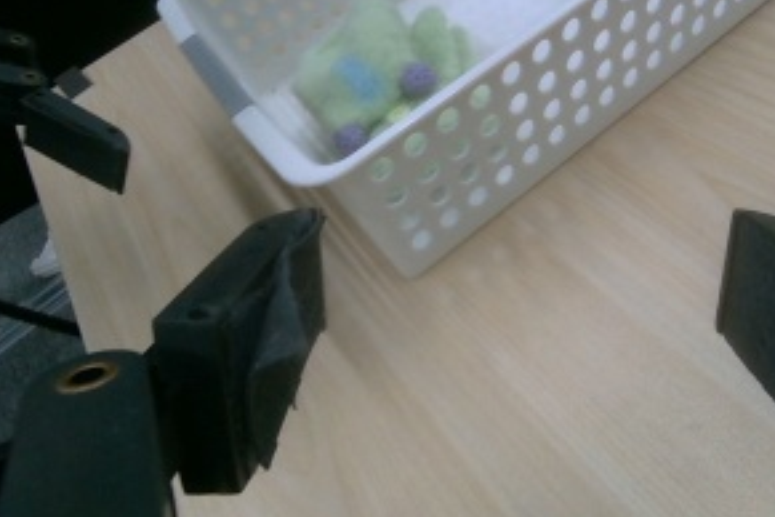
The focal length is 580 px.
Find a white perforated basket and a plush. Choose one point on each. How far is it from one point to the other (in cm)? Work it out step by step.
White perforated basket: pixel (587, 9), depth ≈ 21.6 cm
Plush: pixel (379, 65), depth ≈ 26.6 cm
Difference in the image plane ≈ 8.6 cm
Depth difference = 26.6 − 21.6 = 5.0 cm
Straight-line distance = √(difference in the image plane² + depth difference²) = √(8.6² + 5.0²) = 9.9 cm
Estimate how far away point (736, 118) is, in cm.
26.0
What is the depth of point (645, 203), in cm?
24.6
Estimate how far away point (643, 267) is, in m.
0.23
